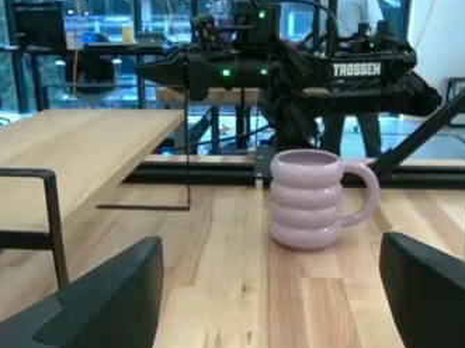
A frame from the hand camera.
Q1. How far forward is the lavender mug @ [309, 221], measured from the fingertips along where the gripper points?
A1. 38.6 centimetres

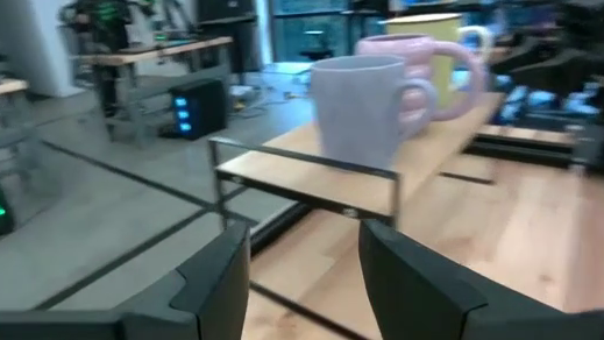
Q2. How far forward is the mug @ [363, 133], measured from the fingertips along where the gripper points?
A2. 23.2 centimetres

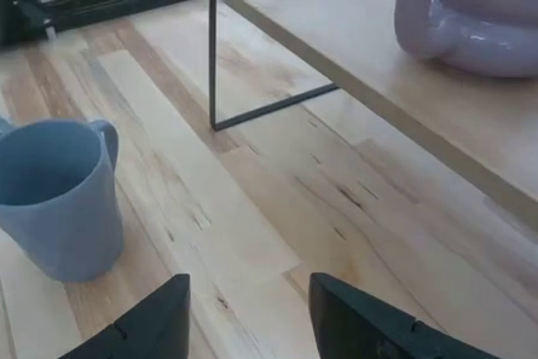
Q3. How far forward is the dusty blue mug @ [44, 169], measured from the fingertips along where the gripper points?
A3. 20.2 centimetres

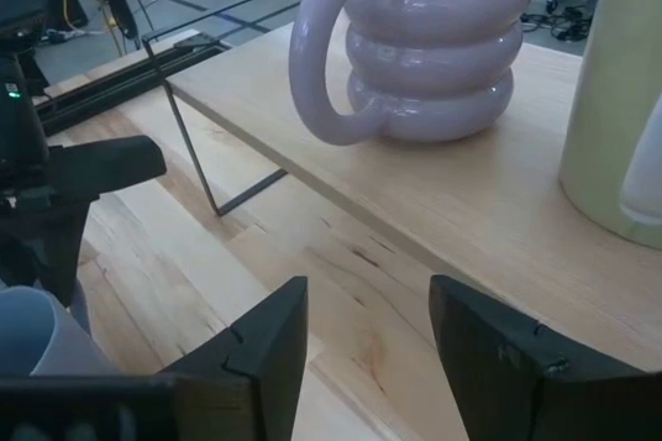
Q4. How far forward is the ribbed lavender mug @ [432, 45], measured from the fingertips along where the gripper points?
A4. 9.8 centimetres

